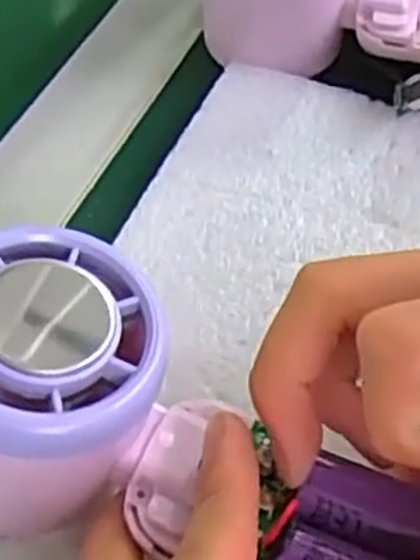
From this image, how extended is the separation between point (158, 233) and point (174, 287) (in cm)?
2.1

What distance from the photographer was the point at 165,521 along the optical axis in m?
0.199

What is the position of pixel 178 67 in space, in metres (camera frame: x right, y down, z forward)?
(-0.012, -0.081, 0.336)

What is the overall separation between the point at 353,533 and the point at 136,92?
19.3cm

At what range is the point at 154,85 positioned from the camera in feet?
1.098

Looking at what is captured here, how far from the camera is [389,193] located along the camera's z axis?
29.2 cm

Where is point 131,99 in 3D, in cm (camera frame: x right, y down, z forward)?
(-3.0, -6.8, 33.3)

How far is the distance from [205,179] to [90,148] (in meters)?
0.051

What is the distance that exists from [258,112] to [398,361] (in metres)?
0.164

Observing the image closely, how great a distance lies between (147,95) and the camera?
333mm

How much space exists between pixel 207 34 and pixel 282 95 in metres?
0.051

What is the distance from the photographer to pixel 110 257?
0.212 meters

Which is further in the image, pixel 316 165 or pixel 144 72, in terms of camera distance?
pixel 144 72

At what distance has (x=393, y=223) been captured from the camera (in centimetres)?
28.5

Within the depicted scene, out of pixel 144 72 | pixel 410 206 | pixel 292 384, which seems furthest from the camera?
pixel 144 72

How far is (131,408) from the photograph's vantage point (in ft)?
0.625

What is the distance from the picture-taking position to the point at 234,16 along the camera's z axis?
344 mm

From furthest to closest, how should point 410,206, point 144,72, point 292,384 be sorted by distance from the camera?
point 144,72 → point 410,206 → point 292,384

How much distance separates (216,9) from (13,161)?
0.102 metres

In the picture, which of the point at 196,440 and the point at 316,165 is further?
the point at 316,165

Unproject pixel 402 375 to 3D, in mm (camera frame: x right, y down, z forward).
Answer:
(36, 18, 170)

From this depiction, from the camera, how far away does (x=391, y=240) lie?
0.929ft

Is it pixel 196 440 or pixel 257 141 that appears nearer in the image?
pixel 196 440
